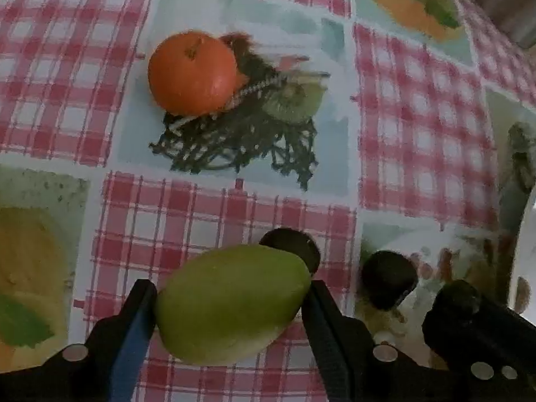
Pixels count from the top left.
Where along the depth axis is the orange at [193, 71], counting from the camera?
13.4 cm.
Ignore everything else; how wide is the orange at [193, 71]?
3.9 cm.
